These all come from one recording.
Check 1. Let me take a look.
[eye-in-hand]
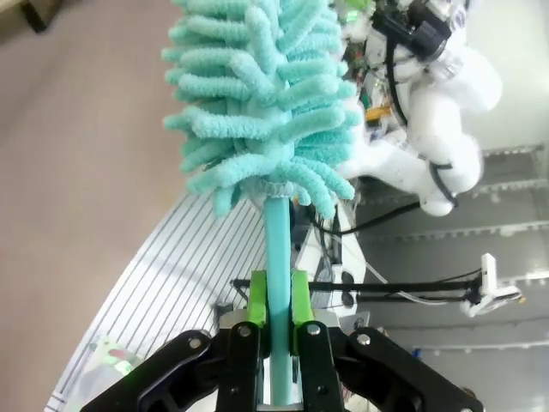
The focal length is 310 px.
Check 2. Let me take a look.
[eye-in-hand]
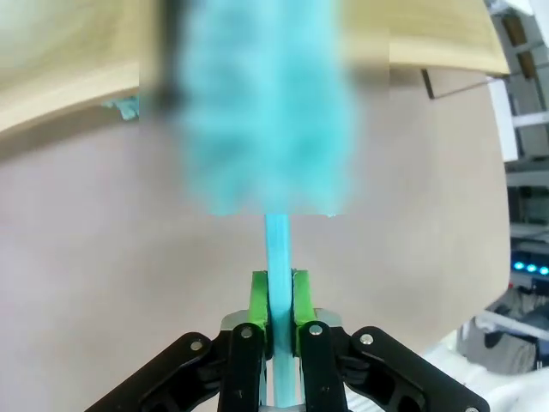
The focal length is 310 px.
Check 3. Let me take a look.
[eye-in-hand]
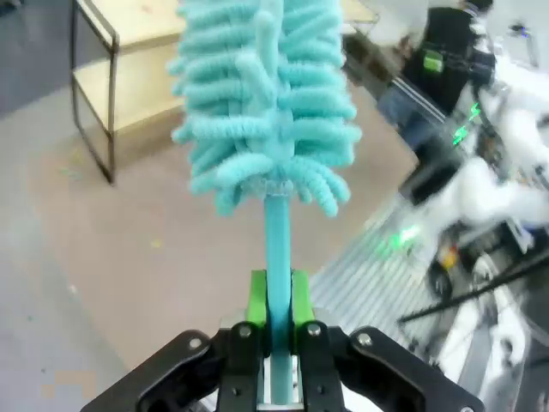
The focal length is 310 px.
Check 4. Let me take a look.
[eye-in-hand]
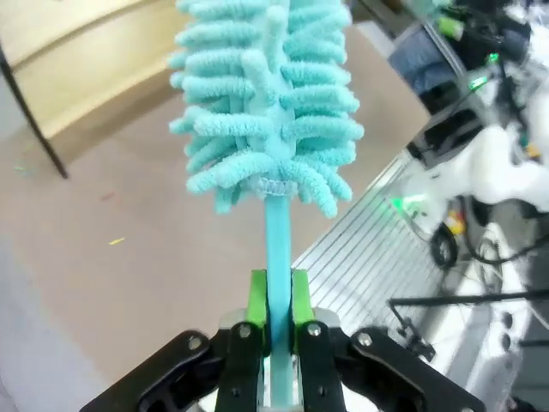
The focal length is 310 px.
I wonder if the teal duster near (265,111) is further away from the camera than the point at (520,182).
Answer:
no
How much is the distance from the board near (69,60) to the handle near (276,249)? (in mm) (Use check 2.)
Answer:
184
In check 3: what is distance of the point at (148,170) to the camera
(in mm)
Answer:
663
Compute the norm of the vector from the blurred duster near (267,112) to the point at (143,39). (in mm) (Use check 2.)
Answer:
142
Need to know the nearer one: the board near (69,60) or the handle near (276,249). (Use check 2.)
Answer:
handle
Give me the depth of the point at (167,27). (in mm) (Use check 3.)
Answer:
393
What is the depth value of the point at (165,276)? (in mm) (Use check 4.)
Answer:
556
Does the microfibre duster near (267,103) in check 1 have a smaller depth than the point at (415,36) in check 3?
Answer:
yes
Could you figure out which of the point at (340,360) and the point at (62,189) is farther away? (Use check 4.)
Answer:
point at (62,189)
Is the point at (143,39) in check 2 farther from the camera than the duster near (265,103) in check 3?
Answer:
yes
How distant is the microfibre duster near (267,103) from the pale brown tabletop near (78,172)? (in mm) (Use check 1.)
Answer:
476
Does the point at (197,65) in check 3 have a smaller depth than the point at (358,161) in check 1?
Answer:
yes
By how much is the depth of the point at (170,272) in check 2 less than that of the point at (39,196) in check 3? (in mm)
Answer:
180
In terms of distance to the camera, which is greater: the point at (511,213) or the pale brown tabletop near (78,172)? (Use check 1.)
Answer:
point at (511,213)
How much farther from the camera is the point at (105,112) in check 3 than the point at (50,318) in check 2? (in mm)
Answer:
200
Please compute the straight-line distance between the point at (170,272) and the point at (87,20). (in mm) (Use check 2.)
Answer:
274
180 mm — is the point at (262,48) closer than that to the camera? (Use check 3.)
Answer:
yes
